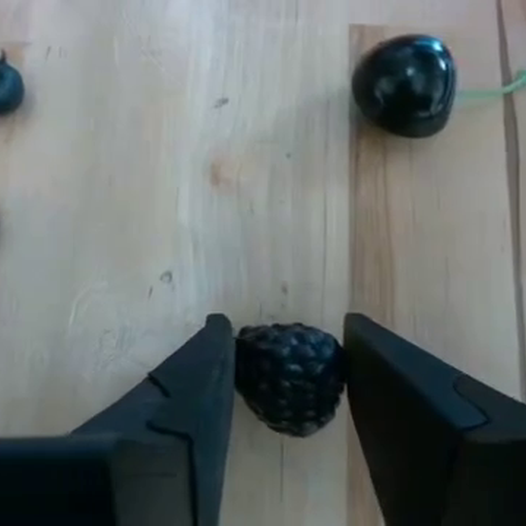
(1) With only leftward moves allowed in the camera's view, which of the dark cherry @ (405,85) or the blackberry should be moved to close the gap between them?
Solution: The dark cherry
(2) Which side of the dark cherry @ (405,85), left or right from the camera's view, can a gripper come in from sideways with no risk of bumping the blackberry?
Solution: Right
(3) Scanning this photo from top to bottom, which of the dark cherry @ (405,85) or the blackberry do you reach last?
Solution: The blackberry
